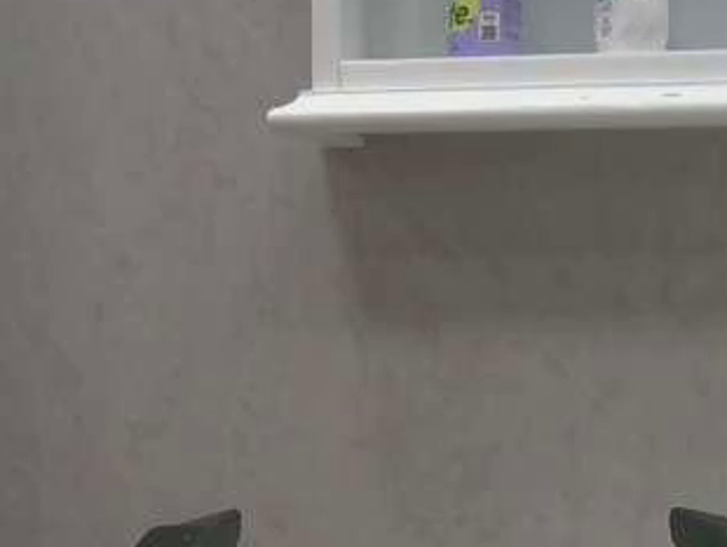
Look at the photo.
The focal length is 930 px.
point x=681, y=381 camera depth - 0.62 m
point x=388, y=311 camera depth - 0.65 m
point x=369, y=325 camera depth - 0.66 m
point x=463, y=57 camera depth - 0.55 m
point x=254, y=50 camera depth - 0.67 m
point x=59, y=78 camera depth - 0.70 m
